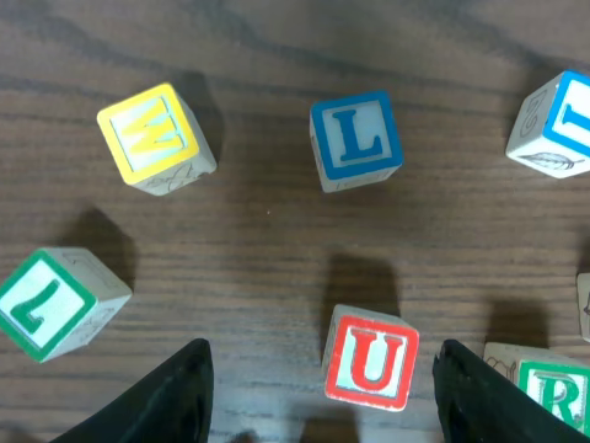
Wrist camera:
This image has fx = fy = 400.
- If a robot told to pick up whichever of the wooden block @ (570, 123) or the wooden cube @ (355, 140) is on the right grabbed the wrong one, which did it grab?
1: the wooden cube
2: the wooden block
- 1
- If this image were split down the middle into two tiles, which tile would lack the wooden block @ (570, 123), left or right?
1: left
2: right
- 1
